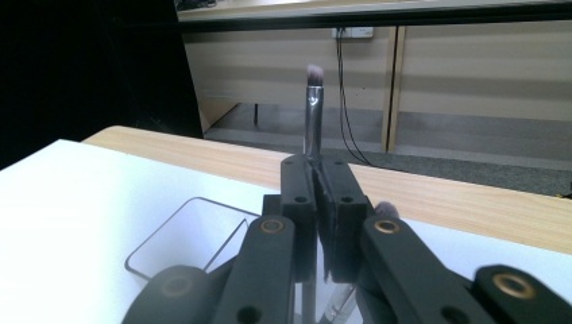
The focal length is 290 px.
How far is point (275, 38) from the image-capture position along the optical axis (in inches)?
53.63

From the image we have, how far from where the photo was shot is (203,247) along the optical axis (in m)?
0.17

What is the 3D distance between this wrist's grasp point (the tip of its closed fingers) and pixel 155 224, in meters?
0.27

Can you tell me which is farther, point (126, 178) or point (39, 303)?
point (126, 178)

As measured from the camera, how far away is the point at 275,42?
4.508ft

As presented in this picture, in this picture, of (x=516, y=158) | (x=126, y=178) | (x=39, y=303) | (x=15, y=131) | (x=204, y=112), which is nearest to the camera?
(x=39, y=303)

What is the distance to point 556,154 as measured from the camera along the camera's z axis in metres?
1.37

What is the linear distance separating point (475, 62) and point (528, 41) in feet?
0.54

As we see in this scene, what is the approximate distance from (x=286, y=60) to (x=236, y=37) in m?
0.27

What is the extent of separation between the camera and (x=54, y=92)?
122.0 centimetres

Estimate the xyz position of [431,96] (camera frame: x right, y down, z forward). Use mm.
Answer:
(646, -290, 1286)

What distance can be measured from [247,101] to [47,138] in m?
0.93

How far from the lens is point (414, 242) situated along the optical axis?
6.5cm

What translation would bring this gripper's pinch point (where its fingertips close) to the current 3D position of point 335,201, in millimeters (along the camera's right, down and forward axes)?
(4, 2, -34)

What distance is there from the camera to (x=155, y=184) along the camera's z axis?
39.0 centimetres

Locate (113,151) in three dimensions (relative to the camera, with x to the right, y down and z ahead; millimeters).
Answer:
(-279, -17, 476)

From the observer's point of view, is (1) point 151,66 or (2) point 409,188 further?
(1) point 151,66

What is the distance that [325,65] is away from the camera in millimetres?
1355

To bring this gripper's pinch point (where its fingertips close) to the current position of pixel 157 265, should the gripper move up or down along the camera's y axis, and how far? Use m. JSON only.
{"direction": "down", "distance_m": 0.050}

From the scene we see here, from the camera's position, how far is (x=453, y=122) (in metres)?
1.70

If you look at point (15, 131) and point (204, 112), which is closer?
point (15, 131)

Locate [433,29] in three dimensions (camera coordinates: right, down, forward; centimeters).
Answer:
(58.1, -51.9, 113.2)

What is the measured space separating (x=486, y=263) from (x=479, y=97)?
122.8cm

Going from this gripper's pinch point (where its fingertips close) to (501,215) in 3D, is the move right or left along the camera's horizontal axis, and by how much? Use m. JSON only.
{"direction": "right", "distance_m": 0.220}

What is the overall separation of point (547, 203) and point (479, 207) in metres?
0.07

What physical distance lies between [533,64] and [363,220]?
140.6cm

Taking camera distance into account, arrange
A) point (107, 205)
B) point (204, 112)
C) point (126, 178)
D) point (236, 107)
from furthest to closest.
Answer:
point (236, 107)
point (204, 112)
point (126, 178)
point (107, 205)
